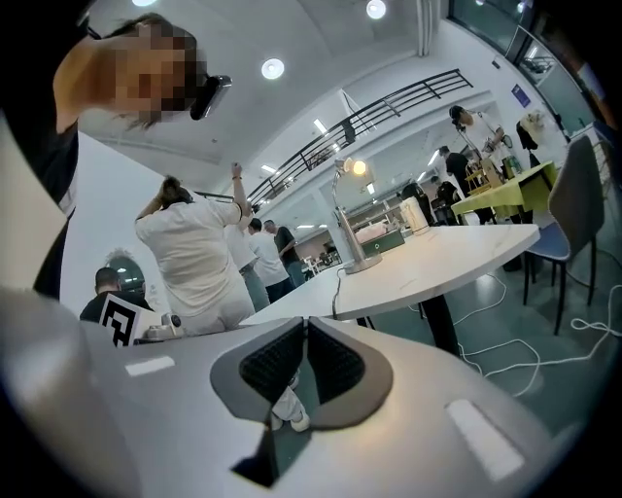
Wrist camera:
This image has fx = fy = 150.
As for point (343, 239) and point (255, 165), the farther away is point (255, 165).
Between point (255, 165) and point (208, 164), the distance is six feet.
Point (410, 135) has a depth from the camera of seven feet.
